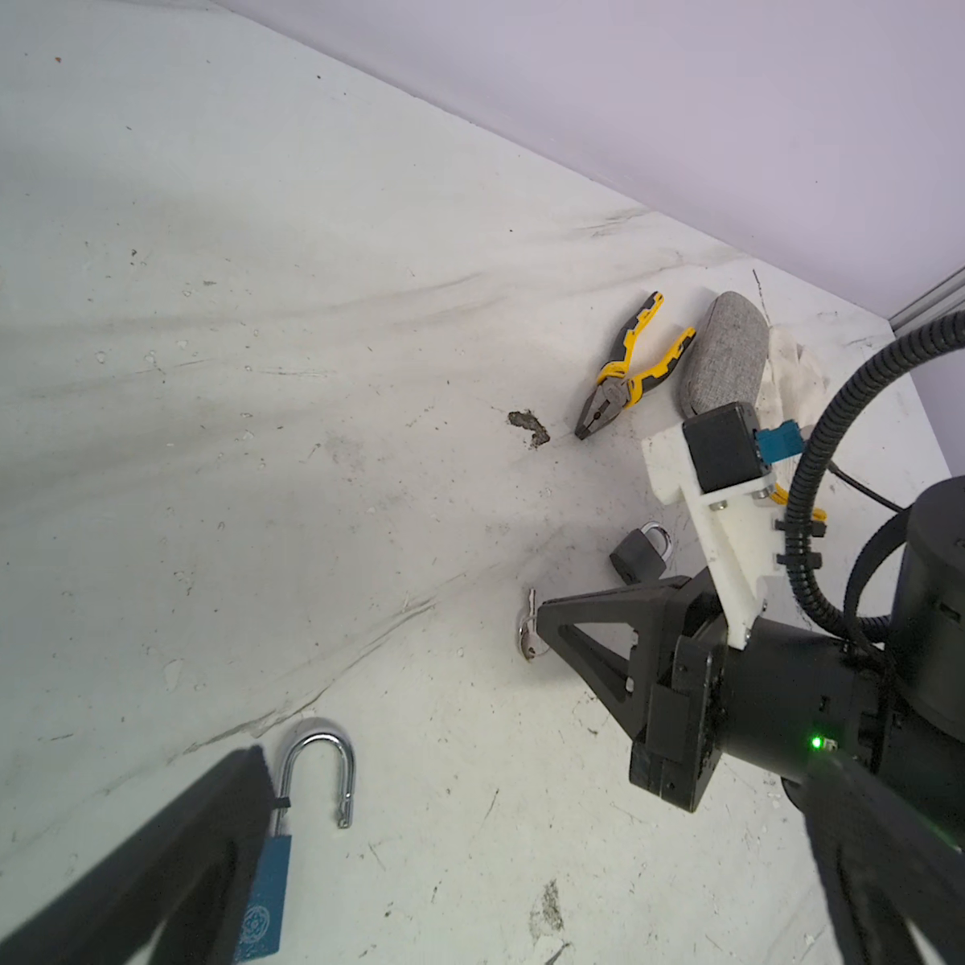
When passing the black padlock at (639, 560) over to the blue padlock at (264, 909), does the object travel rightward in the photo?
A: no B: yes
A
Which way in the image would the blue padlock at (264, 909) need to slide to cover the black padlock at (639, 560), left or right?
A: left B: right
B
